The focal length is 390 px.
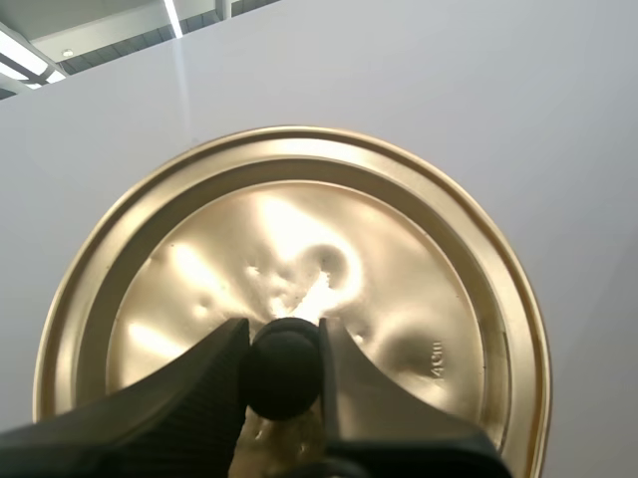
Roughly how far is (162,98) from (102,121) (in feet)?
0.23

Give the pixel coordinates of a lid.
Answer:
(400, 289)

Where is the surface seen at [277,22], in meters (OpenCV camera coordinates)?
(-0.058, -0.258, 0.459)

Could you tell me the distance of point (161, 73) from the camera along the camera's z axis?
44.2 centimetres

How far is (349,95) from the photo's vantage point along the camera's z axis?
440mm

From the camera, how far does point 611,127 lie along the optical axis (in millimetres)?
436

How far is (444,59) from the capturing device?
0.45m

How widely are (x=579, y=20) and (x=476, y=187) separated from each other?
0.845 feet

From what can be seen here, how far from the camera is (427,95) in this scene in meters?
0.44

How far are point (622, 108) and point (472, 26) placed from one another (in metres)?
0.20

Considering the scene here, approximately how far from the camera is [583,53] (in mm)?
455

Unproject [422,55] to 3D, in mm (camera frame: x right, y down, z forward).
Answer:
(113, -214, 451)

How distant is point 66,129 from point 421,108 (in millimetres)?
395

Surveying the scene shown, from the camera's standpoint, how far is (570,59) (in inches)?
17.82

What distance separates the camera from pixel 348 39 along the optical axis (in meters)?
0.46
